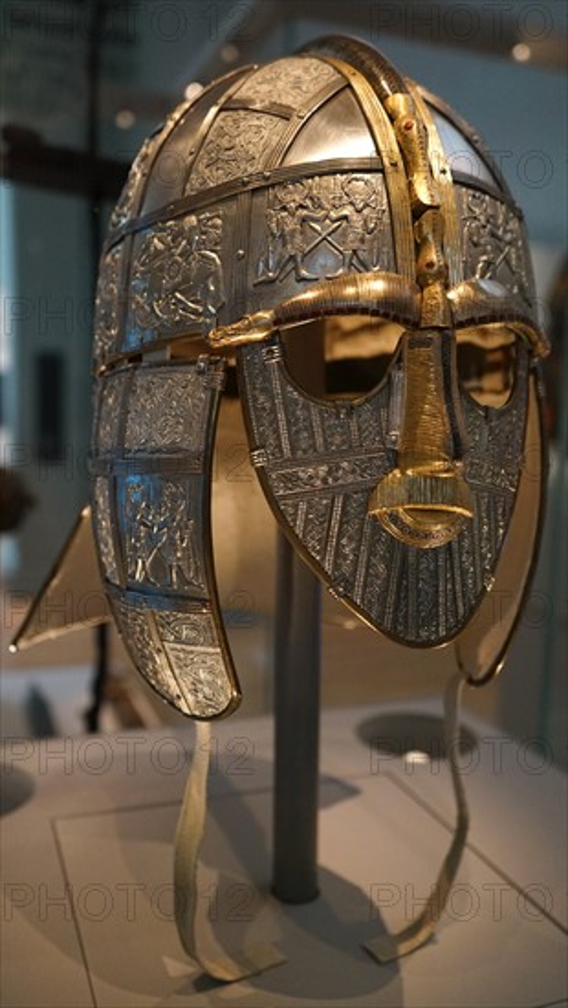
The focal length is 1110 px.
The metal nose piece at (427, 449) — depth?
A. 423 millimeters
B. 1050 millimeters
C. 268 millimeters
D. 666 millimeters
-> A. 423 millimeters
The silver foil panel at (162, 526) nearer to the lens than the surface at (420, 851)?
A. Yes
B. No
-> A. Yes
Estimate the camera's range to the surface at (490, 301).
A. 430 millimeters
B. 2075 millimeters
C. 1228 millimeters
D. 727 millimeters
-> A. 430 millimeters
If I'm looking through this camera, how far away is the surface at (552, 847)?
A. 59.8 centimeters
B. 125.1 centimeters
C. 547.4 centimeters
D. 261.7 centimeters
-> A. 59.8 centimeters
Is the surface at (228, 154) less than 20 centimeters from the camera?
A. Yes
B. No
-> B. No
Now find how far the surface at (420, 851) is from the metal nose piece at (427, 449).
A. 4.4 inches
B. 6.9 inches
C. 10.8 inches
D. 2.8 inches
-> C. 10.8 inches
